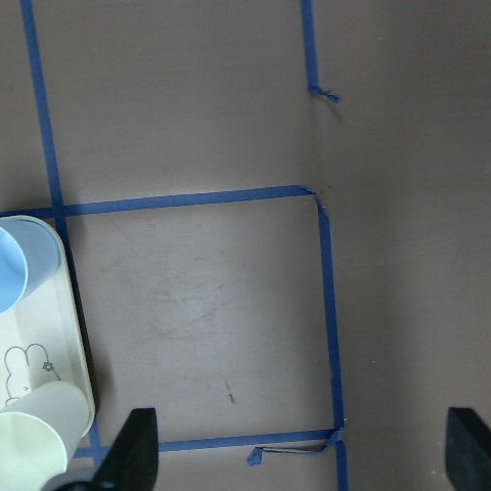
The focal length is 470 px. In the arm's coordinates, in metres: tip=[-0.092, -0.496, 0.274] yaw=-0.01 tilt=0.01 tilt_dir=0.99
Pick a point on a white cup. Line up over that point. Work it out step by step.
White cup: at (25, 445)
Where the gripper would land: (283, 277)
Gap right in the image ≈ -0.240 m
Gap up in the image ≈ -0.146 m
Image right, in the arm's axes = (cos(yaw), sin(yaw)) = (cos(-0.01), sin(-0.01)) = (1.000, -0.010)
Image up, in the arm's axes = (-sin(yaw), cos(yaw)) = (0.010, 1.000)
Move = gap right × image right + gap up × image up = -0.240 × (1.000, -0.010) + (-0.146) × (0.010, 1.000) = (-0.241, -0.144) m
New position = tip + move = (-0.092, -0.496) + (-0.241, -0.144) = (-0.333, -0.640) m
Distance to move = √((-0.241)² + (-0.144)²) = 0.281 m
Lined up before the move (within 0.02 m)? 0.281 ≥ 0.02, so no
